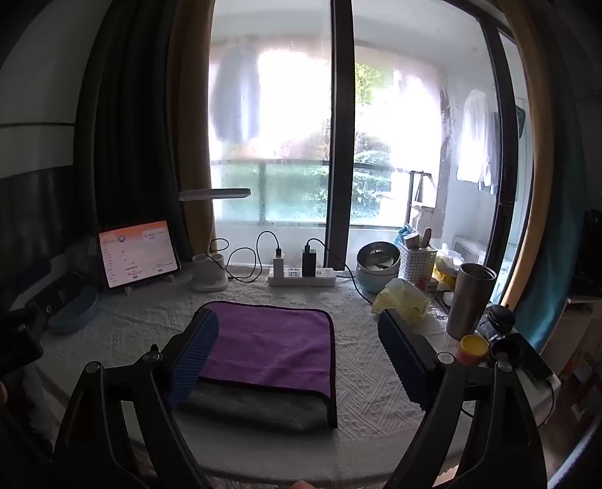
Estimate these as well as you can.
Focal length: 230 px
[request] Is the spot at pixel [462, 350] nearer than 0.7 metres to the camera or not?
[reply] Yes
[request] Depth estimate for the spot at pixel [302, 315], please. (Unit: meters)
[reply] Around 0.505 metres.
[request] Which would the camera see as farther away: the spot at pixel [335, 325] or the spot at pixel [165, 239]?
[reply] I think the spot at pixel [165, 239].
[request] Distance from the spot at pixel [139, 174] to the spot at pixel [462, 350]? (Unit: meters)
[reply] It's about 0.938 metres.
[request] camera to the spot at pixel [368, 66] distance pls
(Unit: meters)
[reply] About 0.615 metres from the camera.
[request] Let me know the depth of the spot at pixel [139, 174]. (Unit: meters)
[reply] The camera is 0.595 metres from the spot at pixel [139, 174].
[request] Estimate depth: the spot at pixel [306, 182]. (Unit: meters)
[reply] I'd say 0.782 metres.
